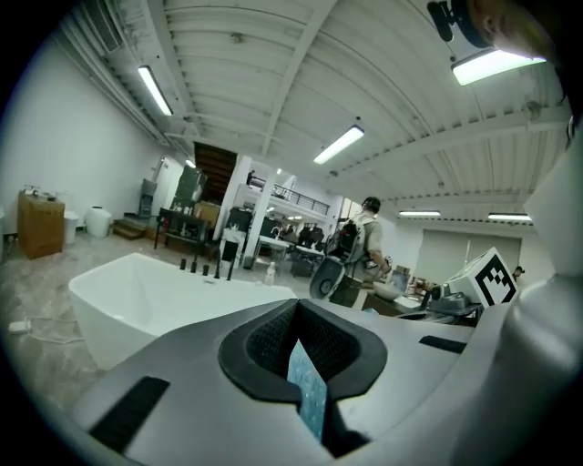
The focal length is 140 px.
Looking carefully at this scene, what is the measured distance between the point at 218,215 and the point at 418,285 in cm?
659.0

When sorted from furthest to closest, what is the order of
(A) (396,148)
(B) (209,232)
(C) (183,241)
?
1. (B) (209,232)
2. (C) (183,241)
3. (A) (396,148)

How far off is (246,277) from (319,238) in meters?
2.555

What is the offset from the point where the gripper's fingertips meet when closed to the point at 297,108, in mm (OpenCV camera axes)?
(27, -1897, 1536)

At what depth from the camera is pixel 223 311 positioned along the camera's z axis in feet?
2.216

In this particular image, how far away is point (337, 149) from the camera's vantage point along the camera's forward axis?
1.936 m

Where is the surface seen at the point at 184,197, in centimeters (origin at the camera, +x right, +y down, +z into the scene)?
(-265.9, -82.8, 274.9)

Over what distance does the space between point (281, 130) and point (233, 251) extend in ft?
8.364

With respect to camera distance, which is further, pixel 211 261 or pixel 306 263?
pixel 306 263

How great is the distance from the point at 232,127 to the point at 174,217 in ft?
7.196

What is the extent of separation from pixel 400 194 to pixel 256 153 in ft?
12.753

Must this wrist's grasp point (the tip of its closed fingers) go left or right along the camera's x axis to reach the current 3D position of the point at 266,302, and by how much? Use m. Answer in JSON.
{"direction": "left", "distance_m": 0.217}

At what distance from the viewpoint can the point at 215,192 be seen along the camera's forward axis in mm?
4302

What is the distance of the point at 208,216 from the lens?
2.826 meters

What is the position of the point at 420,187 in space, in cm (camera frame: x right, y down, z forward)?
(288.1, -102.3, 244.4)

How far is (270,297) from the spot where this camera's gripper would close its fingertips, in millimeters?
1048

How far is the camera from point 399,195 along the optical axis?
3.191 meters

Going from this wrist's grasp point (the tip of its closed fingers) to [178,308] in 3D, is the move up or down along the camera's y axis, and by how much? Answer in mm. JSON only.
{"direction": "down", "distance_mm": 346}

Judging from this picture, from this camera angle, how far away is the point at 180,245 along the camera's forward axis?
8.367 ft

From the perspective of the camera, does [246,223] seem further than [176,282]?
Yes

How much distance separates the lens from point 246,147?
2.945 meters

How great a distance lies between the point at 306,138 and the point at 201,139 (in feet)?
8.261

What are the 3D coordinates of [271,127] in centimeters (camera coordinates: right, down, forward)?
(-39.0, -176.3, 198.1)

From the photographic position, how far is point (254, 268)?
3167 mm

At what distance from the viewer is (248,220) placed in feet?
10.949

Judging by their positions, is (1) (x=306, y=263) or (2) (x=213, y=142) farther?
(1) (x=306, y=263)

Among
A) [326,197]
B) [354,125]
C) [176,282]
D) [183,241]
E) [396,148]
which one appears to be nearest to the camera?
[176,282]
